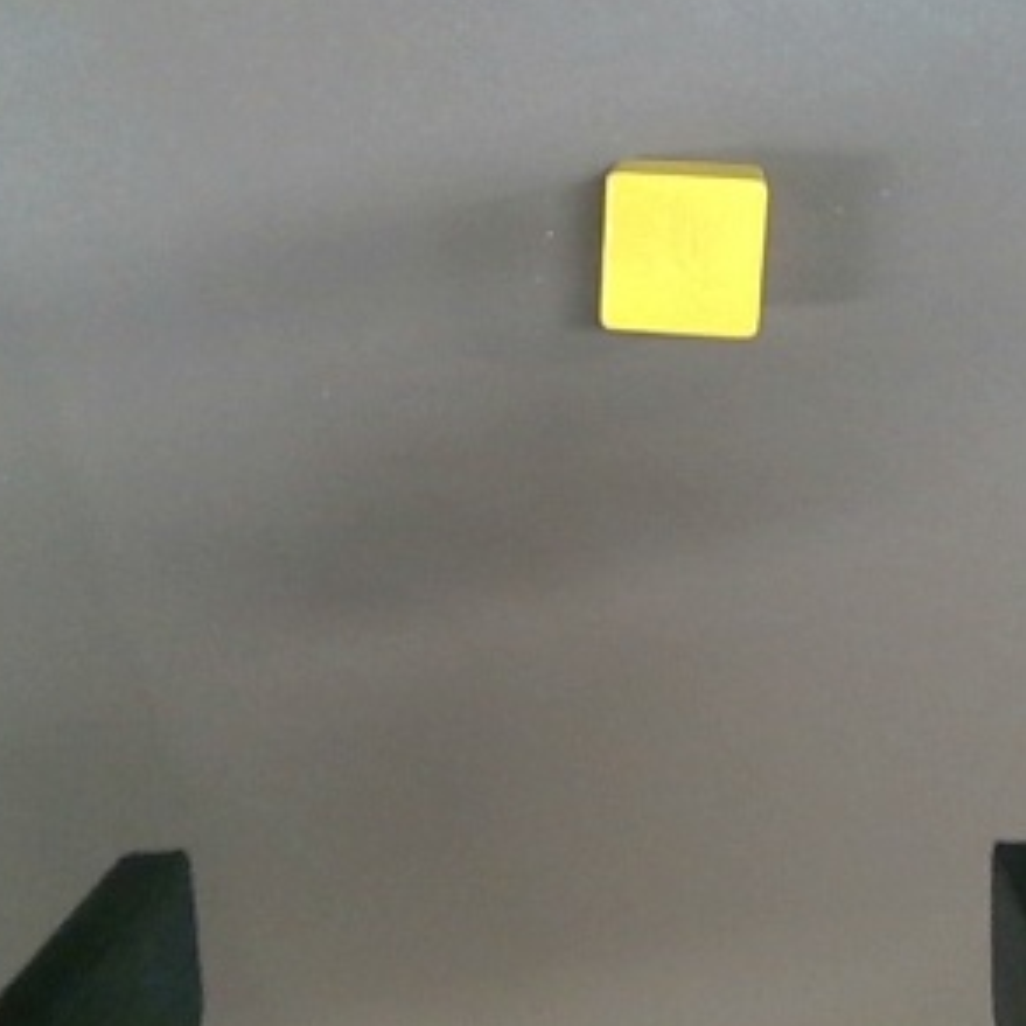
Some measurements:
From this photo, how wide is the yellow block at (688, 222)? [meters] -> 0.051
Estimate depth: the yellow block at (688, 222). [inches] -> 16.9
